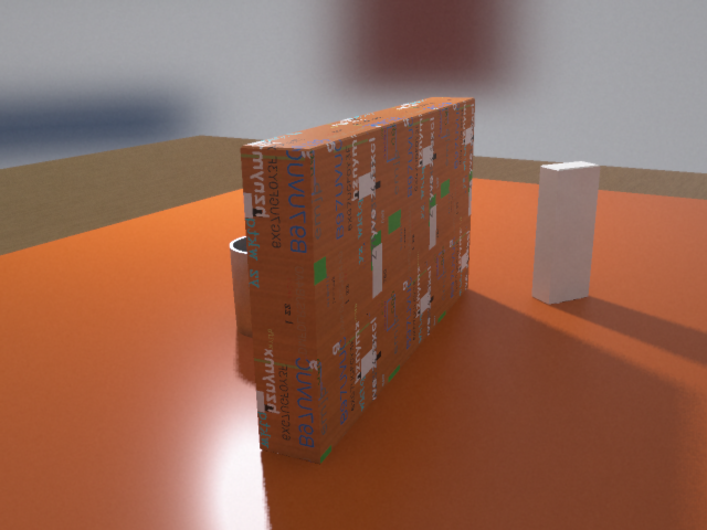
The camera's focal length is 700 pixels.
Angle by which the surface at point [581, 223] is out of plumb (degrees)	0 degrees
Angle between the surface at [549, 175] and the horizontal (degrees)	89 degrees
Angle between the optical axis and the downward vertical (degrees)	72 degrees
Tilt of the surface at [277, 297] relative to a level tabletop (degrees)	90 degrees
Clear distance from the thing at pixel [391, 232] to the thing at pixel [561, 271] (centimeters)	4 centimeters
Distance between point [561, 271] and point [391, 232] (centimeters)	17 centimeters
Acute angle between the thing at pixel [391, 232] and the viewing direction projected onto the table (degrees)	24 degrees
